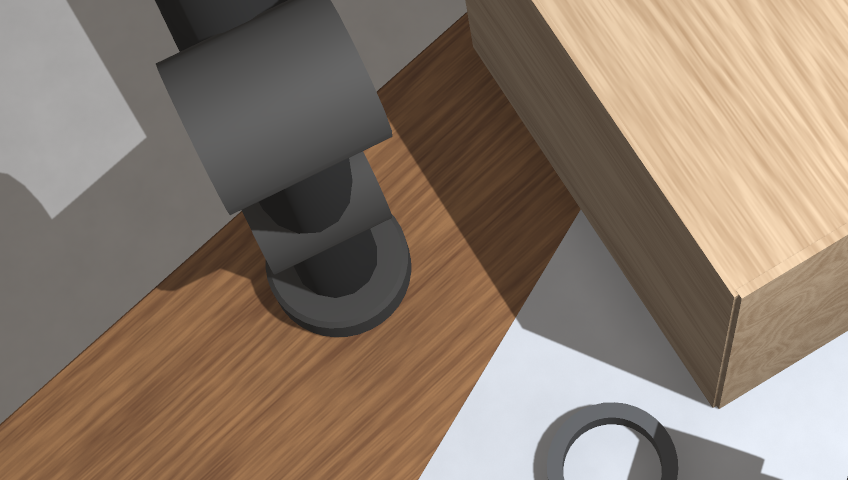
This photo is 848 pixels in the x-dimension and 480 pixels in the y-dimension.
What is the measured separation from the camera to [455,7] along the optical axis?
2.371 m

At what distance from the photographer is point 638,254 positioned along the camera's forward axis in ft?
4.937

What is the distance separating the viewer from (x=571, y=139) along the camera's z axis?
150.1 centimetres

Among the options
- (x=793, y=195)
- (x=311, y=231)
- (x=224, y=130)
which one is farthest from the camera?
(x=311, y=231)

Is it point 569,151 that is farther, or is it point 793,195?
point 569,151

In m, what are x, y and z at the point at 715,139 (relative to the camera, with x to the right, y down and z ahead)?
(0.190, -0.065, 1.314)

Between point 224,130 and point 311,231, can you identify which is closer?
point 224,130

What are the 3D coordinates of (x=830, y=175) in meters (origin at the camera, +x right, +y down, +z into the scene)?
(0.262, -0.042, 1.300)

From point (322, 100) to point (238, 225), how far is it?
25.69 inches

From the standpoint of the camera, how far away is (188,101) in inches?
39.74

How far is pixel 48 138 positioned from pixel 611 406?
1032 mm

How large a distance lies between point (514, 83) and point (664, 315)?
0.220 m

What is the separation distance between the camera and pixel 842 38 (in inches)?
52.28

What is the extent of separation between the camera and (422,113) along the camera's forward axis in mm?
1670

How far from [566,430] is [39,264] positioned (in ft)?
3.126

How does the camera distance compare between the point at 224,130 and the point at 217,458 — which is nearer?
the point at 224,130

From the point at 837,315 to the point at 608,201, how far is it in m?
0.190

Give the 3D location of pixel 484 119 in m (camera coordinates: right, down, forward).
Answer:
(0.050, -0.099, 1.663)

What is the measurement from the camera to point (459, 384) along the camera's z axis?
1.596 m

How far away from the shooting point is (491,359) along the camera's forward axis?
1599mm

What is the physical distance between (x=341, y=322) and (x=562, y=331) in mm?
176

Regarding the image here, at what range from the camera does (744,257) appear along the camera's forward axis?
4.226ft

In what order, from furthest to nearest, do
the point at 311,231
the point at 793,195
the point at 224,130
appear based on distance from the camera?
1. the point at 311,231
2. the point at 793,195
3. the point at 224,130
